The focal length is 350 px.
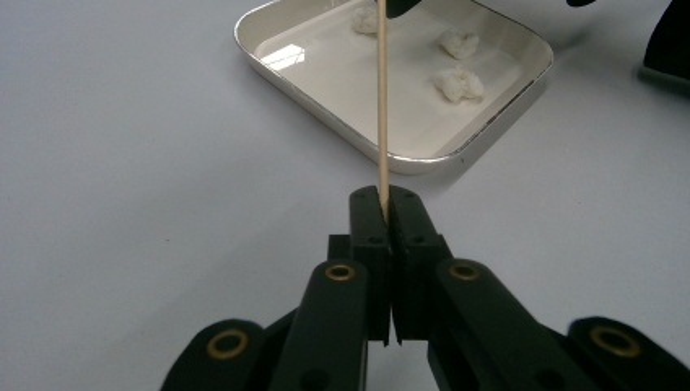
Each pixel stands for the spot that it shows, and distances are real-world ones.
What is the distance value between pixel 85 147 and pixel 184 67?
7.1 centimetres

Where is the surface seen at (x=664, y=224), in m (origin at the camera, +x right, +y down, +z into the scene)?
(0.154, 0.014, 0.169)

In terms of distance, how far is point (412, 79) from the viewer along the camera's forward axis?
0.213 m

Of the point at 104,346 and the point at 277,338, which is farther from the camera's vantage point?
the point at 104,346

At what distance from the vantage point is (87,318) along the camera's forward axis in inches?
4.98

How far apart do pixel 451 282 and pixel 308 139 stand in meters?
0.131

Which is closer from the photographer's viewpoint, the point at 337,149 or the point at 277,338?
the point at 277,338

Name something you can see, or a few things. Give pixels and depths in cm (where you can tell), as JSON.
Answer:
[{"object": "tray", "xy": [329, 119], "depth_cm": 17.1}, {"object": "thin wooden skewer", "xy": [379, 98]}]

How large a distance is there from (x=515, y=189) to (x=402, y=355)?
99 millimetres

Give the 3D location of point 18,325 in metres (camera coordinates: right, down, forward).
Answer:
(-0.115, 0.045, 0.124)

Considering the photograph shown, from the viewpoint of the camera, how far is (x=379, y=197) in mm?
98

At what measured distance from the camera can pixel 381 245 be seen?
0.077 metres

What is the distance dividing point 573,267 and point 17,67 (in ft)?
0.997

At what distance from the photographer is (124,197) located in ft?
0.509

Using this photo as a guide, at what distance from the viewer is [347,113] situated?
0.193 metres

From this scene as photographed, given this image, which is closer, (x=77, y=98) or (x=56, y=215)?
(x=56, y=215)

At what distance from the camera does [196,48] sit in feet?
0.713

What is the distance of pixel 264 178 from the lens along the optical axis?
0.547 feet
